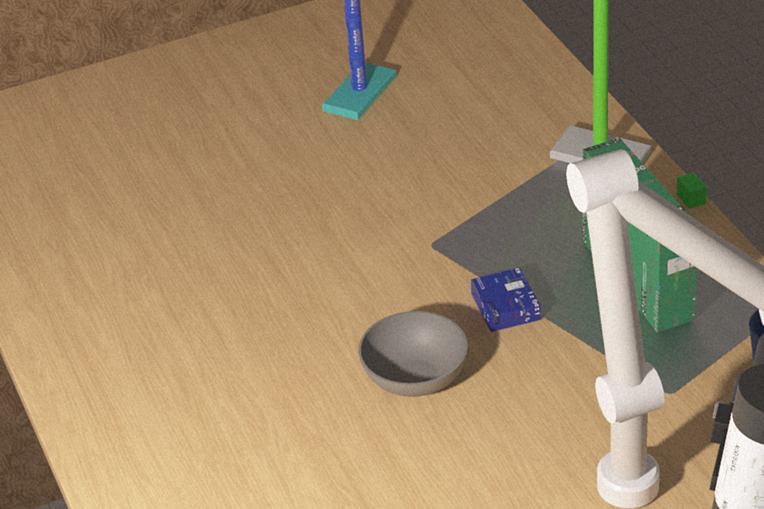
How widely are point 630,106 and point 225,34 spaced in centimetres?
153.2

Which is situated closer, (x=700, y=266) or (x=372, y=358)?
(x=700, y=266)

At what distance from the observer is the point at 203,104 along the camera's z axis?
3113 mm

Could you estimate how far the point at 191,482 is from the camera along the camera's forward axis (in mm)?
2494

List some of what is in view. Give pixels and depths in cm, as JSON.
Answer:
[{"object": "box", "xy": [505, 299], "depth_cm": 267.6}]

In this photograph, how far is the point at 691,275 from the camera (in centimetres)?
260.9

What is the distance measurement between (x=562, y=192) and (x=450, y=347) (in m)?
0.378

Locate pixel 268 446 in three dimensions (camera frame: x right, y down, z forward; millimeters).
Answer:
(-141, 240, 2534)

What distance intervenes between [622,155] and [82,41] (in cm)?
123.3

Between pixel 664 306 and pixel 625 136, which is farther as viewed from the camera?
pixel 625 136

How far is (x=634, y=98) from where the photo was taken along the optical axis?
458.5 cm

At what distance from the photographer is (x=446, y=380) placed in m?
2.545

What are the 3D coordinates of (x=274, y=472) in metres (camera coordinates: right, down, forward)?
(-0.132, 0.268, 2.499)

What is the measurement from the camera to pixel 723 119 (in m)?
4.501

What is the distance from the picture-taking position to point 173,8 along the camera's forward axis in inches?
126.78

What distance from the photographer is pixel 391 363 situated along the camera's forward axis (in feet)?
8.625

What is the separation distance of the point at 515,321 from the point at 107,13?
916mm

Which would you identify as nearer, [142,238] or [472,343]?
[472,343]
